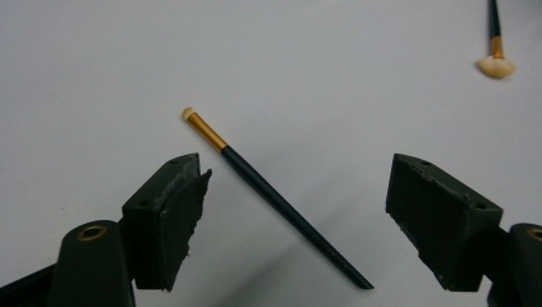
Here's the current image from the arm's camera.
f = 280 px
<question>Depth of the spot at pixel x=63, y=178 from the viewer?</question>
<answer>The camera is separated from the spot at pixel x=63, y=178 by 16.1 cm.</answer>
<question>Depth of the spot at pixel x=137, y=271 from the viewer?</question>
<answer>The camera is separated from the spot at pixel x=137, y=271 by 7.0 cm.</answer>
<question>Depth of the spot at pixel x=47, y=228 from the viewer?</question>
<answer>The camera is separated from the spot at pixel x=47, y=228 by 14.4 cm.</answer>
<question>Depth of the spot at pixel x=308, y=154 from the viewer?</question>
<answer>The camera is separated from the spot at pixel x=308, y=154 by 18.1 cm.</answer>
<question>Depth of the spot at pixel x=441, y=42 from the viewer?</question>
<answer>The camera is separated from the spot at pixel x=441, y=42 by 25.4 cm.</answer>
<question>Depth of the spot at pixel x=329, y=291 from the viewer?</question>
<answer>The camera is separated from the spot at pixel x=329, y=291 by 13.7 cm.</answer>
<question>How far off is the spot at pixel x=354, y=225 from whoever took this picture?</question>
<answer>The spot at pixel x=354, y=225 has a depth from the camera of 15.6 cm.</answer>
